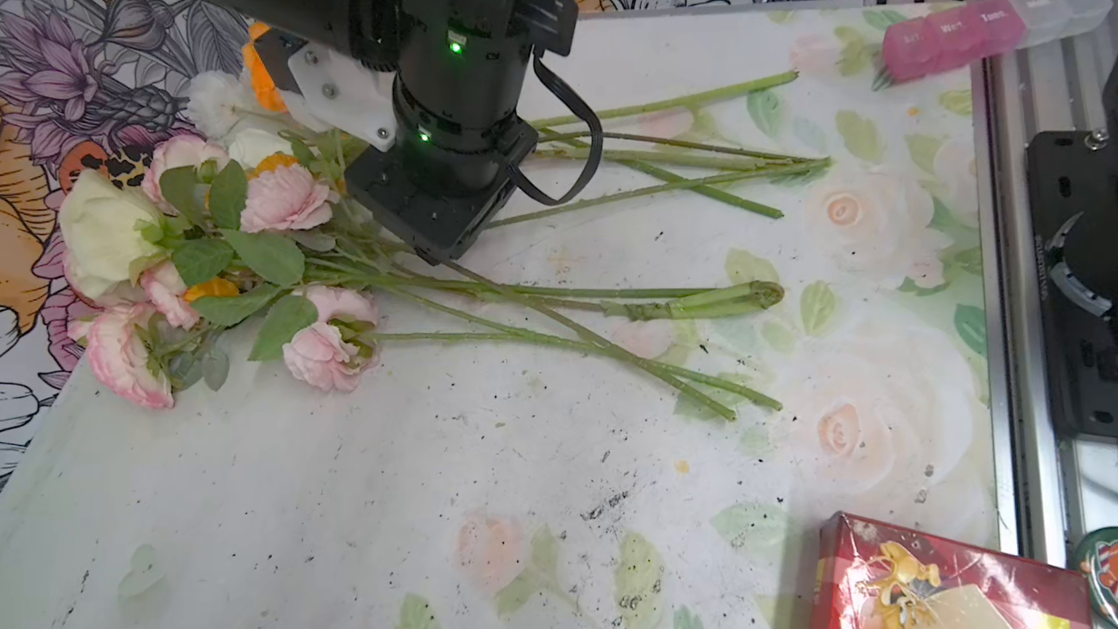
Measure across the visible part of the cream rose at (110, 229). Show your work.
Actual size ≈ 7.5 cm
Opposite edges: (102, 175), (120, 287)
Apparent size = √((120 − 102)² + (287 − 175)²) = 113 px
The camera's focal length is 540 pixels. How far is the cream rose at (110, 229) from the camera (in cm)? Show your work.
Depth = focal length × actual size / apparent size = 540 × 7.5 / 113 = 35.8 cm
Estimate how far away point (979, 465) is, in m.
0.300
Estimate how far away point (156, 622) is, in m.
0.359
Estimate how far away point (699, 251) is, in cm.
38.8
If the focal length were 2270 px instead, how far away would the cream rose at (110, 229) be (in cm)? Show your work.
Depth = focal length × actual size / apparent size = 2270 × 7.5 / 113 = 150.7 cm
